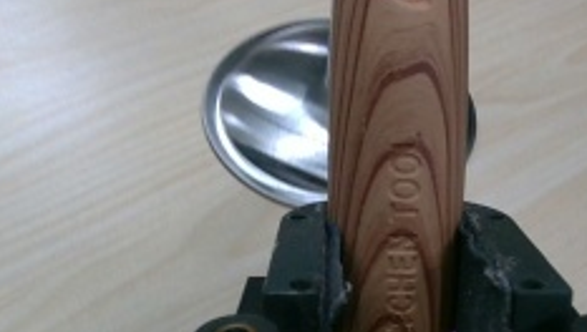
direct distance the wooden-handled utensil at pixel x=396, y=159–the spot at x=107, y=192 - 202 millimetres
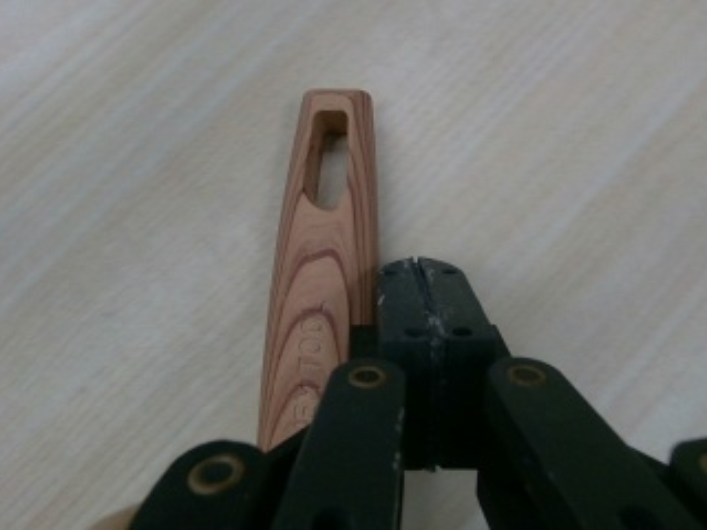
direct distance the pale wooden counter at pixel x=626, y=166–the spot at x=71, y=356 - 141 millimetres
